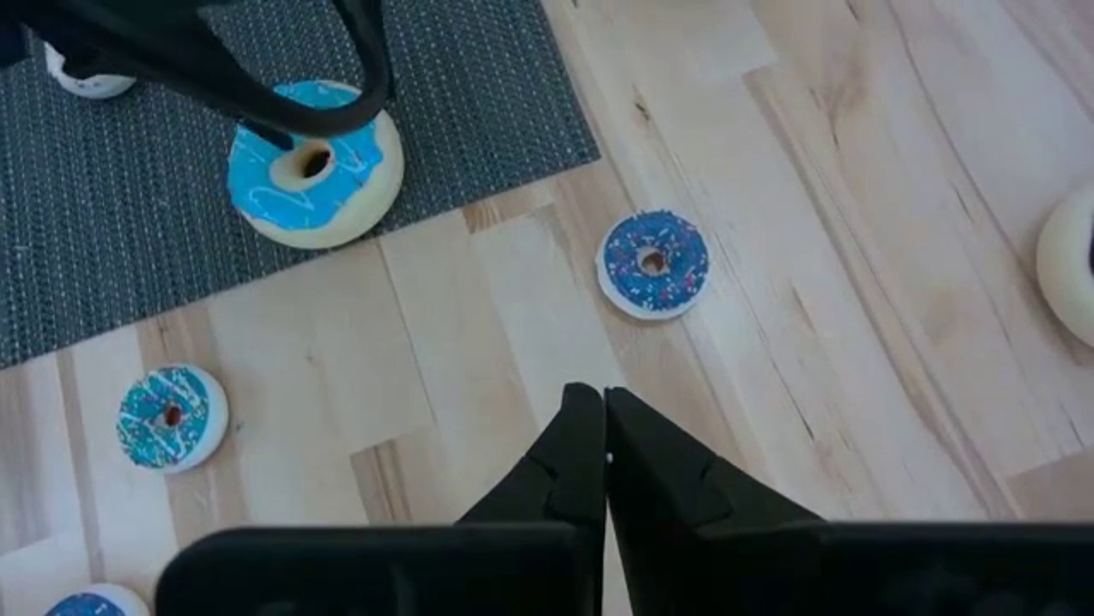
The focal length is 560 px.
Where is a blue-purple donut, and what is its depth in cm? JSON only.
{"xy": [652, 257], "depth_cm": 24.6}
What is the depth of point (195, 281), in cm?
28.0
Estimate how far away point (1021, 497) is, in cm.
22.5
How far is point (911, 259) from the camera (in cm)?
24.9
